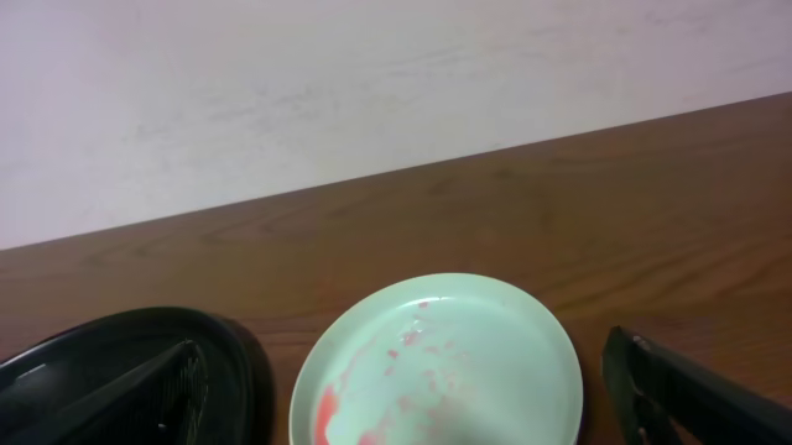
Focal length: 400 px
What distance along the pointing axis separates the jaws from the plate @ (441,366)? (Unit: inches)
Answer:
5.7 in.
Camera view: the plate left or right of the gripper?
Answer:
Right.
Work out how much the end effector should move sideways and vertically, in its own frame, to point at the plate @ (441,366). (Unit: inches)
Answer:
Right 1.3 in, then down 5.6 in.
